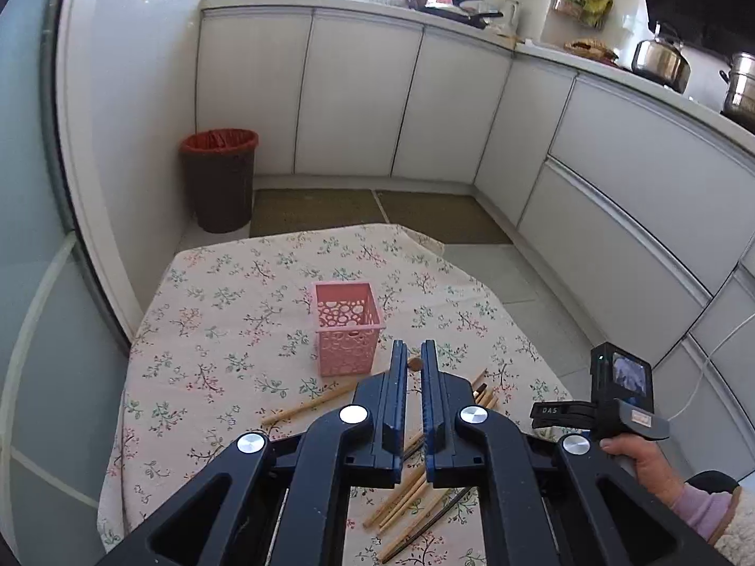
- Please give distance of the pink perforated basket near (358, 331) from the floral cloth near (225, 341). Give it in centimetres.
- About 20.9 cm
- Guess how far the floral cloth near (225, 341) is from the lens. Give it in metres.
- About 0.392 m
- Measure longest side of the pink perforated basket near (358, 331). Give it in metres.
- About 0.116 m
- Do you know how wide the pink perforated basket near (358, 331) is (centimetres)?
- About 7.3 cm
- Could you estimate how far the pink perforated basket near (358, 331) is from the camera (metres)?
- About 0.347 m
